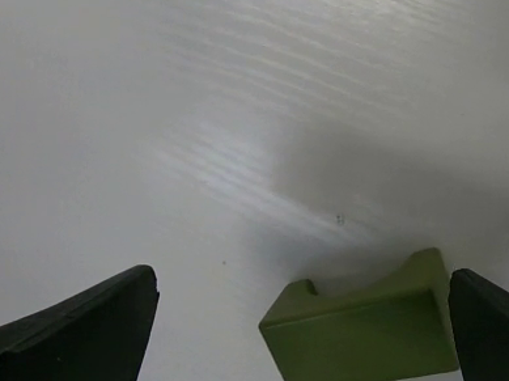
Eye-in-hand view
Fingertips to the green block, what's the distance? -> I estimate 0.031 m.
